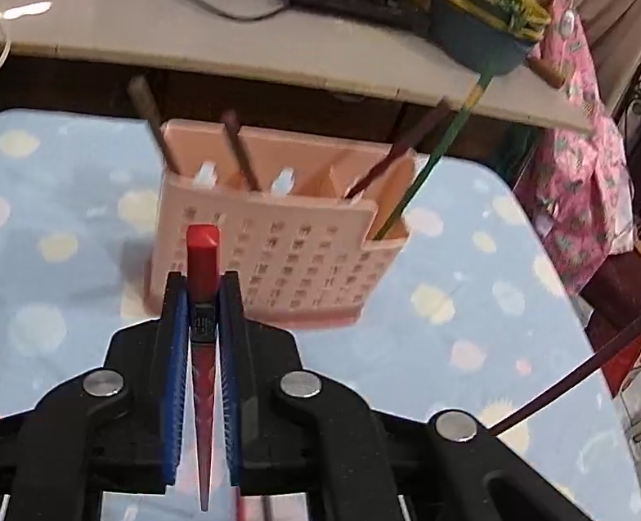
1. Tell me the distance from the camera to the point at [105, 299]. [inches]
14.9 inches.
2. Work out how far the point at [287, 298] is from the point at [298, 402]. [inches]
12.4 inches.
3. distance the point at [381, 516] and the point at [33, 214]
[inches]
17.2 inches.
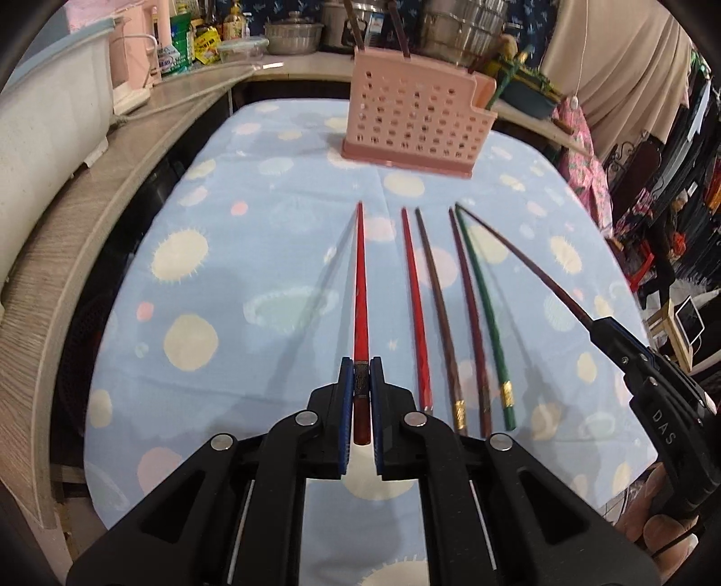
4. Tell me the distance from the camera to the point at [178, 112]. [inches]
10.5 inches.
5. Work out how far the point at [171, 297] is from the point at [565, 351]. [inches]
14.8 inches.
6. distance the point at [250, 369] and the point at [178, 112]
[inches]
14.5 inches.
